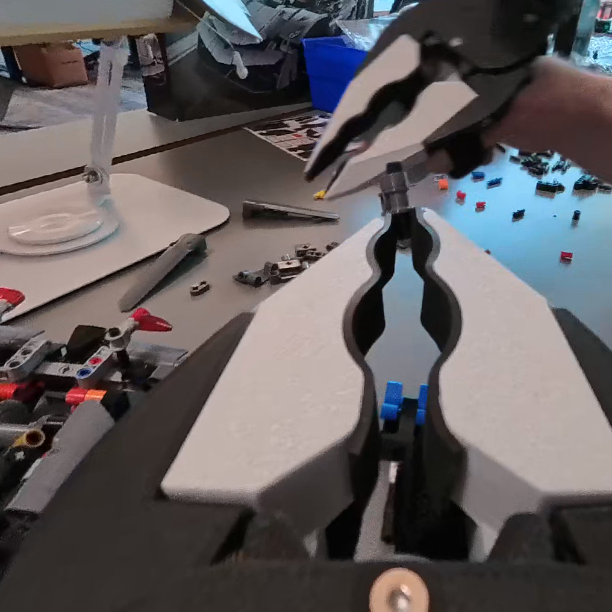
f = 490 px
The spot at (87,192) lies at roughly 48.7 cm from the camera.
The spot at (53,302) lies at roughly 36.0 cm from the camera.
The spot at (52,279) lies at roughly 37.5 cm from the camera.
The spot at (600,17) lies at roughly 235.5 cm from the camera.
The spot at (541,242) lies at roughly 40.5 cm from the camera.
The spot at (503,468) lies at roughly 6.3 cm from the camera.
